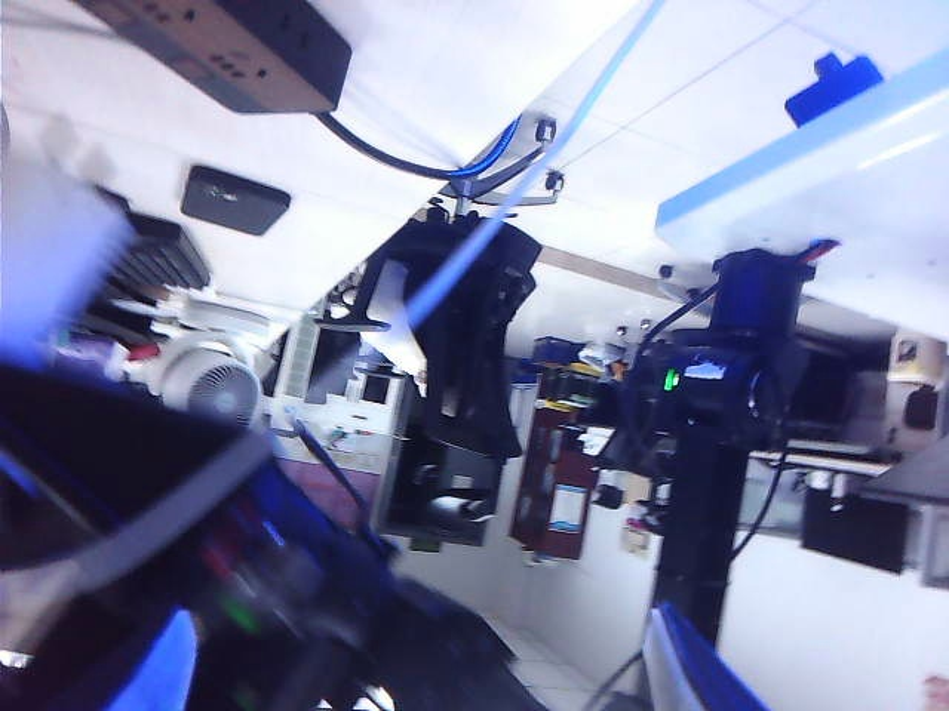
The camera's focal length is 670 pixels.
How far should the fingers shift up or down, in the wrist frame, to be in line with the power strip at column 264, row 58?
[A] 0.037 m down
[B] 0.037 m up
[B] 0.037 m up
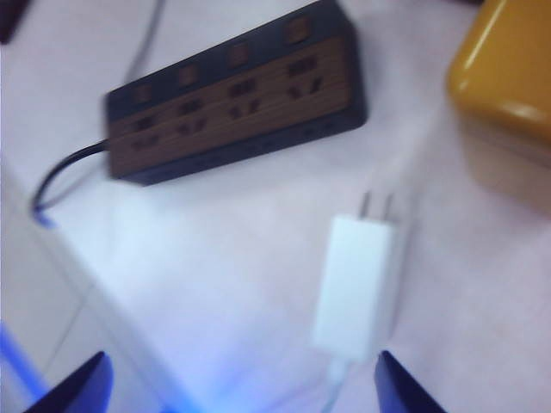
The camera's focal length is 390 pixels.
How far should the fingers shift up or down, in the wrist frame, to be in line with the power strip at column 280, row 86?
0.020 m up.
